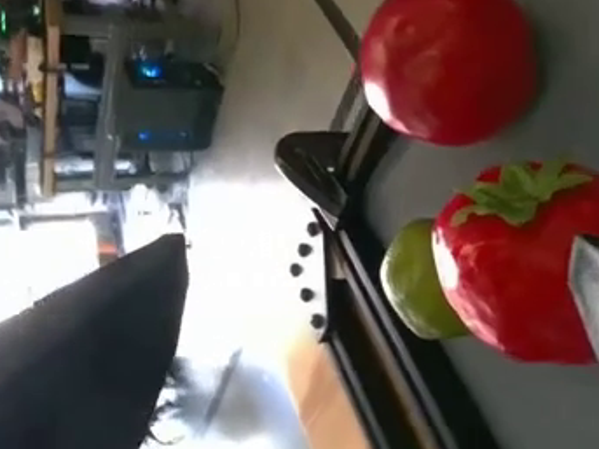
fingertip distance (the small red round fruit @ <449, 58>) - 11.5 centimetres.
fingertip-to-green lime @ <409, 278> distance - 13.4 centimetres.
